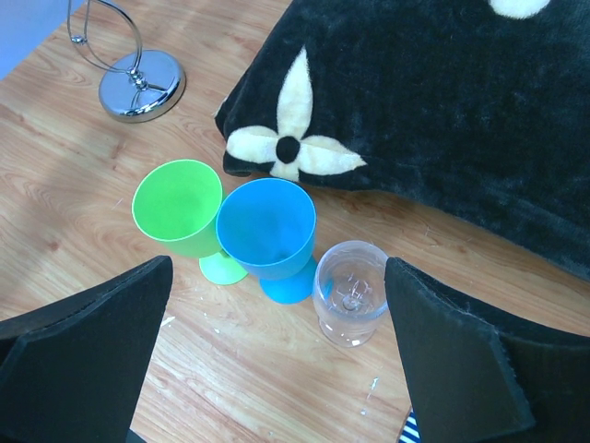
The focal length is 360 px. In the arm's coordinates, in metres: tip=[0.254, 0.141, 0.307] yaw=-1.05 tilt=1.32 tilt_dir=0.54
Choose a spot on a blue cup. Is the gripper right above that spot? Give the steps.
Blue cup: pixel (267, 219)
Where the gripper would land: (312, 347)
Offset right in the image ≈ -0.034 m
Offset up in the image ≈ 0.107 m
Image right, in the arm's axes = (cos(yaw), sin(yaw)) = (cos(-1.05), sin(-1.05)) = (0.498, -0.867)
Image up, in the arm's axes = (-sin(yaw), cos(yaw)) = (0.867, 0.498)
Move = offset right × image right + offset up × image up = -0.034 × (0.498, -0.867) + 0.107 × (0.867, 0.498) = (0.076, 0.083) m
New position = tip + move = (0.254, 0.141) + (0.076, 0.083) = (0.330, 0.224) m
Length of the move = √(0.076² + 0.083²) = 0.113 m
Lined up (within 0.02 m)? 0.113 ≥ 0.02, so no
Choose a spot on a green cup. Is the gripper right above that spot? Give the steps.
Green cup: pixel (179, 197)
Where the gripper would land: (312, 347)
Offset right in the image ≈ -0.126 m
Offset up in the image ≈ 0.134 m
Image right, in the arm's axes = (cos(yaw), sin(yaw)) = (cos(-1.05), sin(-1.05)) = (0.498, -0.867)
Image up, in the arm's axes = (-sin(yaw), cos(yaw)) = (0.867, 0.498)
Move = offset right × image right + offset up × image up = -0.126 × (0.498, -0.867) + 0.134 × (0.867, 0.498) = (0.053, 0.176) m
New position = tip + move = (0.254, 0.141) + (0.053, 0.176) = (0.307, 0.317) m
Length of the move = √(0.053² + 0.176²) = 0.184 m
Lined up (within 0.02 m)? 0.184 ≥ 0.02, so no
